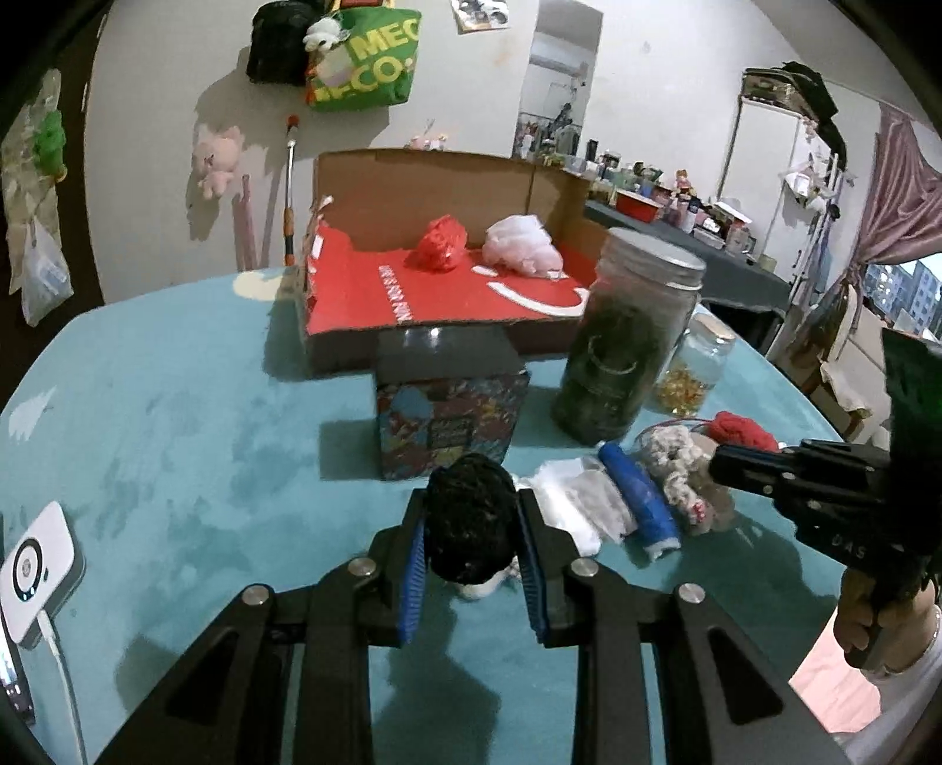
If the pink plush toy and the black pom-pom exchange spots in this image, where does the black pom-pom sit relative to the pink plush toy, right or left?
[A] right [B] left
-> B
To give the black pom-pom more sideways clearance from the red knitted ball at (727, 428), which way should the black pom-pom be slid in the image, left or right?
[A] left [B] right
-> A
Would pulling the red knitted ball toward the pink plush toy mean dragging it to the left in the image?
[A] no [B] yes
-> B
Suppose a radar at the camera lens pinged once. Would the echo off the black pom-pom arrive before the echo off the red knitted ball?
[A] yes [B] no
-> A
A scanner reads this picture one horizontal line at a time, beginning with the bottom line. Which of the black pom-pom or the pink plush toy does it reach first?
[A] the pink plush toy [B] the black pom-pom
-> B
